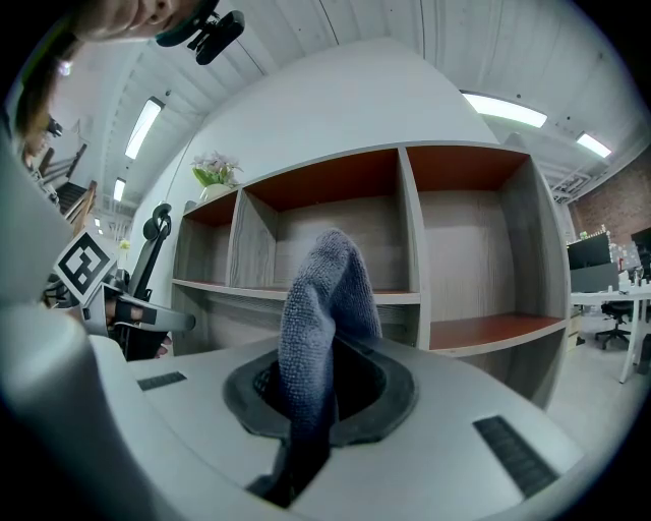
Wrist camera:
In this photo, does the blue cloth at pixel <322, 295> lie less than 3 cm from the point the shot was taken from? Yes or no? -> no
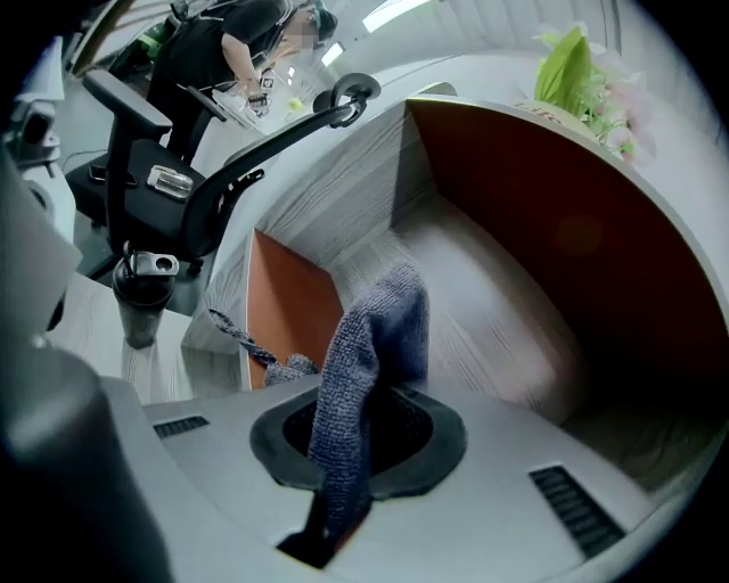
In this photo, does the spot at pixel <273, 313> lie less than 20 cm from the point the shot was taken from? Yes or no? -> yes
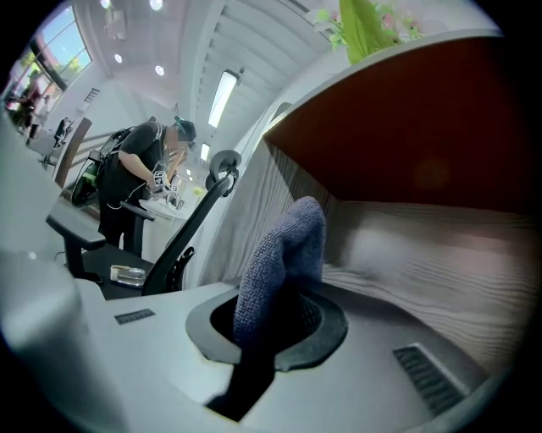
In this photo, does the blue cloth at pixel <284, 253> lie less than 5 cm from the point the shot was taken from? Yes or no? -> no
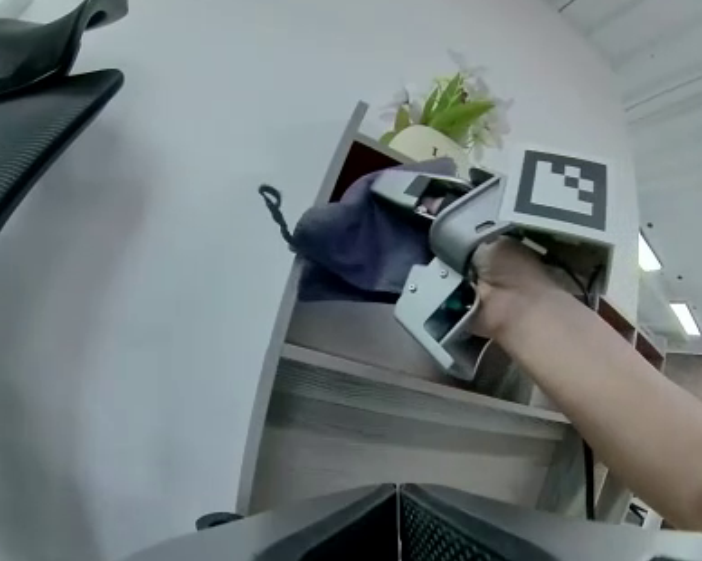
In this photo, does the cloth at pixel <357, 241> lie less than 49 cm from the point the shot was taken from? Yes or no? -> yes
